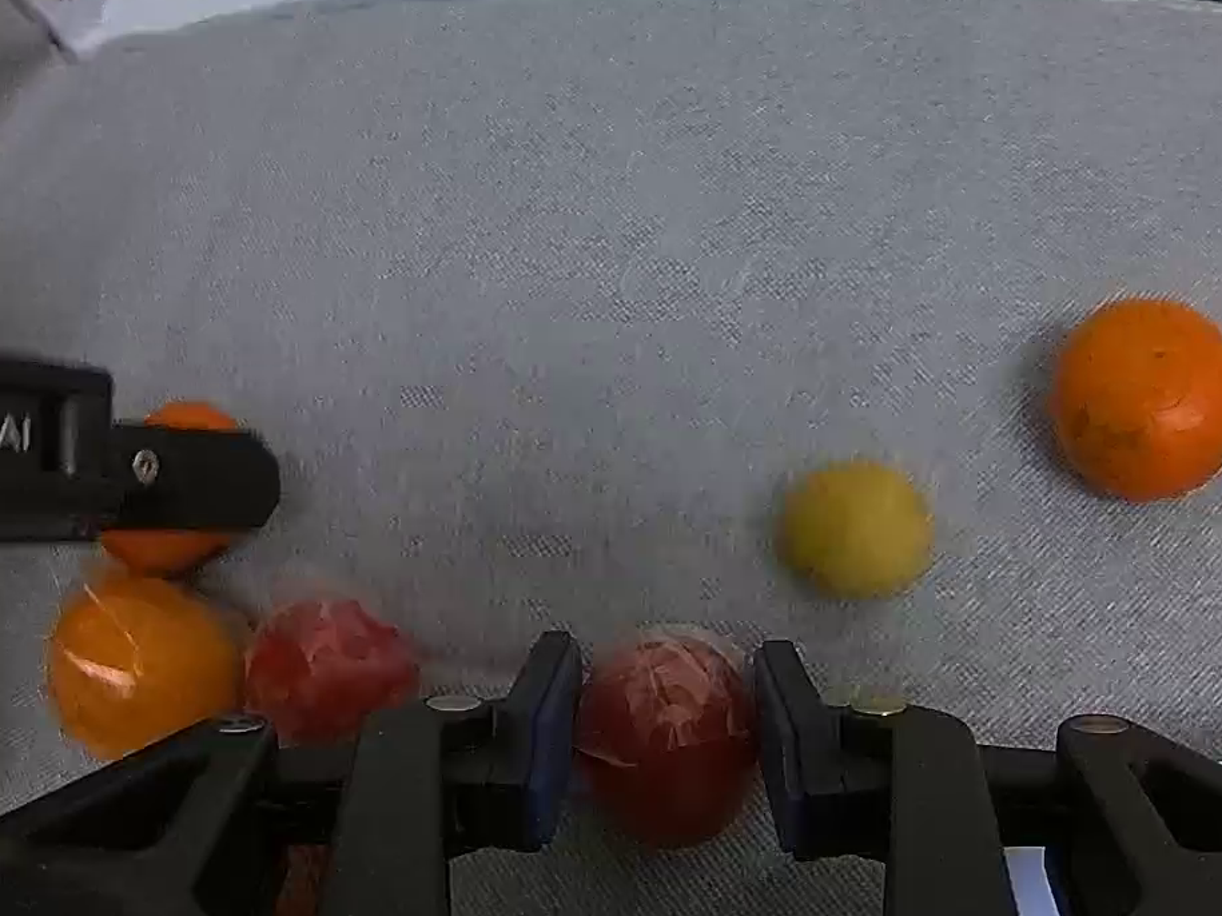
Prompt: Which side of the red fruit at (333, 668) needs a block so the yellow fruit at (856, 530) can't slide sideways into it, left or right, from the camera's view?
Response: Right

Prompt: Zoomed in at the bottom of this image and scrolling up, which of the red fruit at (333, 668) or the yellow fruit at (856, 530) comes into view first?
Response: The red fruit

Prompt: In Hebrew reading order, which of the yellow fruit at (856, 530) or the red fruit at (333, 668) would be read last?
Response: The red fruit

Prompt: Working up from the photo's lower edge, would the red fruit at (333, 668) be met sooner than the yellow fruit at (856, 530)?
Response: Yes

